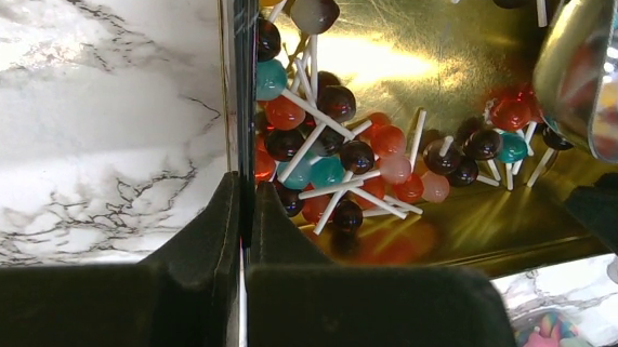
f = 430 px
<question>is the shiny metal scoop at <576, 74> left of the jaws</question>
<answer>Nope.</answer>
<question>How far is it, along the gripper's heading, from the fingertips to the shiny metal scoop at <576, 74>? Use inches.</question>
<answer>0.9 inches.</answer>
